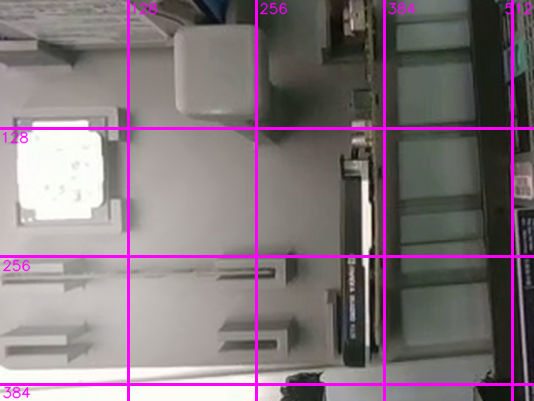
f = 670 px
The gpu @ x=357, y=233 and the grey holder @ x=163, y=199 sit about 12.7cm from each other.
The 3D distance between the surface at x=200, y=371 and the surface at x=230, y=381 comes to 1.8cm.
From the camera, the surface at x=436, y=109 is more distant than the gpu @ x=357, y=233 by 7.4cm.
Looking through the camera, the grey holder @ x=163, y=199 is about 36.4cm away.
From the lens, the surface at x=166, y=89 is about 36.2cm away.
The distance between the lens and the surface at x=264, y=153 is 35.6cm.
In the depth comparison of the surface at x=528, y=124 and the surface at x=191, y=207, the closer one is the surface at x=528, y=124.
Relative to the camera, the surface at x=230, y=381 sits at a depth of 37.0cm.
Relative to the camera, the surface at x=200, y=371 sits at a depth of 37.2cm.
